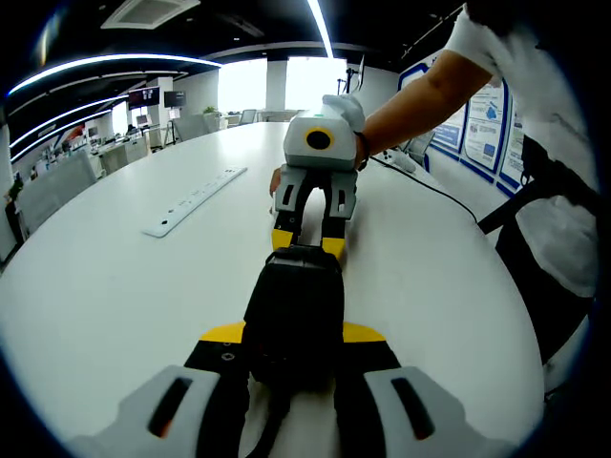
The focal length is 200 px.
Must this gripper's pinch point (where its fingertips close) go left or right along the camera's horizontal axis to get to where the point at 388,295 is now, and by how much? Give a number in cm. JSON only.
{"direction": "right", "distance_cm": 8.5}

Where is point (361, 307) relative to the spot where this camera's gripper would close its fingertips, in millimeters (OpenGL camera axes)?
(53, -11, -53)

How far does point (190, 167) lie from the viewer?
48.5cm

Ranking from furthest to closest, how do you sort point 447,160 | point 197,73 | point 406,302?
point 197,73
point 447,160
point 406,302

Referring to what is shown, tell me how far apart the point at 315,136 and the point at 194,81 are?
7.603 metres

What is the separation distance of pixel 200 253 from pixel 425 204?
16.71 inches

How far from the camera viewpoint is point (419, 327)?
146mm

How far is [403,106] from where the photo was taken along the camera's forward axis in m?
0.231

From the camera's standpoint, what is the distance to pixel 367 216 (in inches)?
12.00

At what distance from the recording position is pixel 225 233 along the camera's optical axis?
247mm

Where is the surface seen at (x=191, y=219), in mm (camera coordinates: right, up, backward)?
(-161, 17, -269)

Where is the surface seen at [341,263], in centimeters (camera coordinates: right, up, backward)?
(4.6, -3.5, -21.5)

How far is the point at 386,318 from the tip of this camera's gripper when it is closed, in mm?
89

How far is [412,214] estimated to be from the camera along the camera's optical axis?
325mm

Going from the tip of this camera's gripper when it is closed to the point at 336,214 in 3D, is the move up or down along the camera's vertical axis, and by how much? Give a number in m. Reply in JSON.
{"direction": "up", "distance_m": 0.075}

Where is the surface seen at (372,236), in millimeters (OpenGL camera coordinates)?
(100, -6, -262)

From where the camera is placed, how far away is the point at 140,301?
0.477 ft

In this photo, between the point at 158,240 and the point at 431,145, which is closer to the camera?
the point at 158,240

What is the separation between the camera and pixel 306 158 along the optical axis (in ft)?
0.658

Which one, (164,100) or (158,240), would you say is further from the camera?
(164,100)

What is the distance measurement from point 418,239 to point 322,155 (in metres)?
0.191

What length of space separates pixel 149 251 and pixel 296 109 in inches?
233.24

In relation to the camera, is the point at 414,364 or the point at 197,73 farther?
the point at 197,73

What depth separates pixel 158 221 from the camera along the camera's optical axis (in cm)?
25.8

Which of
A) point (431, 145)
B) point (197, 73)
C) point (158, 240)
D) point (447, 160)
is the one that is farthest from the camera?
point (197, 73)

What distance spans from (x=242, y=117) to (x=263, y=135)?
3.670 meters

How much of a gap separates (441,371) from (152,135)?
6.082 meters
